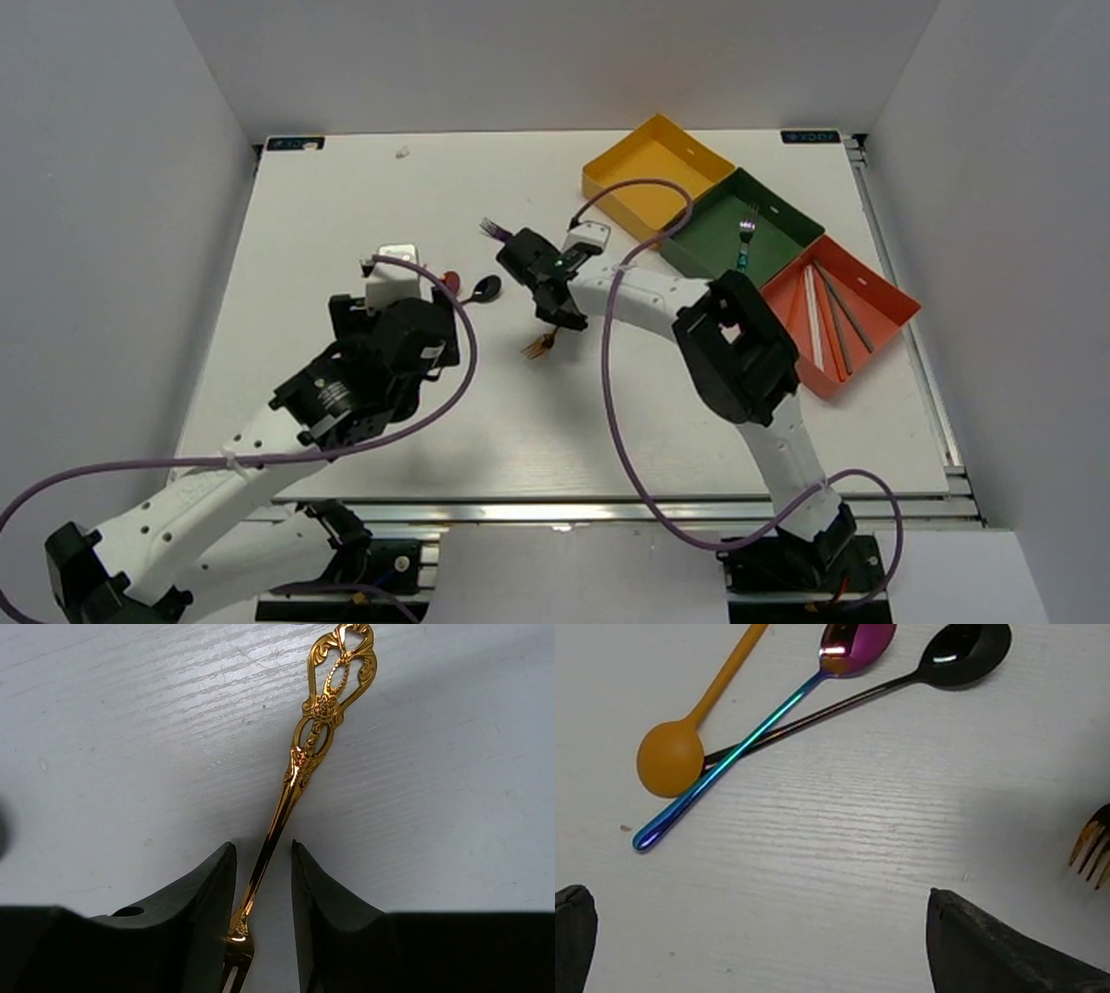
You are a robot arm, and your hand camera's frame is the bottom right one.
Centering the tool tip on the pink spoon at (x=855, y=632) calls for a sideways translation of 0.048 metres right.
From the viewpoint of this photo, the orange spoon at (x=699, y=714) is 0.360 metres away.
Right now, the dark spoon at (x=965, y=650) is 0.255 metres from the gripper tips.
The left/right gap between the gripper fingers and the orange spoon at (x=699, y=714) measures 0.045 metres left.
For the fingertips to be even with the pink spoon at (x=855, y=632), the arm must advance 0.230 metres.
